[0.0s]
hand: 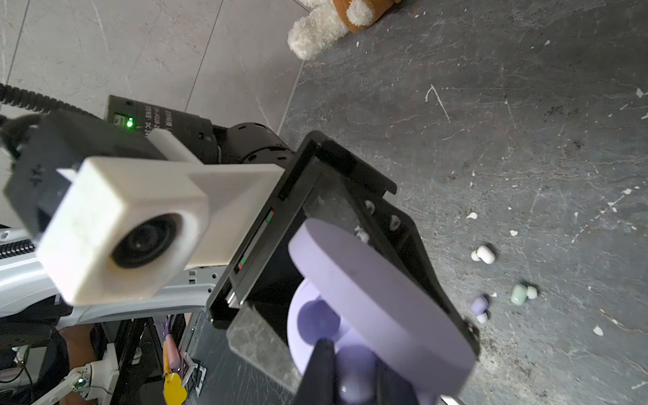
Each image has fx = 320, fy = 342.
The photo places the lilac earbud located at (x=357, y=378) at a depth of 8.6 cm.
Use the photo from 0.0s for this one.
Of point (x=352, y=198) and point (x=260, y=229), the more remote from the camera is point (x=260, y=229).
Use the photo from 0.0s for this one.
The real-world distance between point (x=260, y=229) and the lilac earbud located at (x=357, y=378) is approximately 8.2 cm.
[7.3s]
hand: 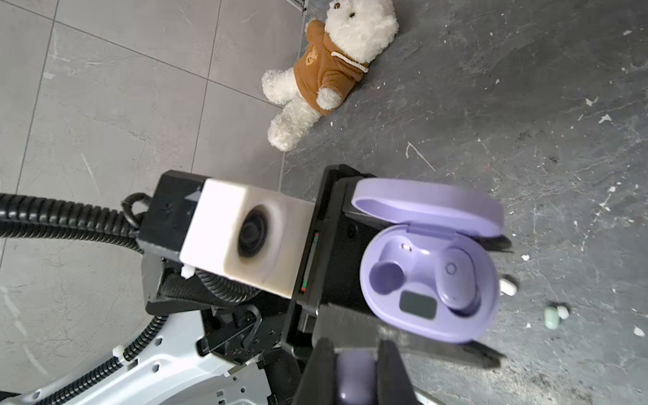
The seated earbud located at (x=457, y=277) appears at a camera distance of 12.1 cm.
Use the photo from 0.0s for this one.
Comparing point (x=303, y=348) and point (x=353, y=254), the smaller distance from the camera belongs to point (x=353, y=254).
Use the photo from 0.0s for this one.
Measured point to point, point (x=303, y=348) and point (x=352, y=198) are 5.2 cm apart.
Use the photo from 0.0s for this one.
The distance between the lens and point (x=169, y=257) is 10.7 cm.
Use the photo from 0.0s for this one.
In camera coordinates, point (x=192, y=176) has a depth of 10.9 cm.
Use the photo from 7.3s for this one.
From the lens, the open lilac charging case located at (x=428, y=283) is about 13.0 cm away.
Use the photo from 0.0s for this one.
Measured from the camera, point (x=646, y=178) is 27.4 cm away.
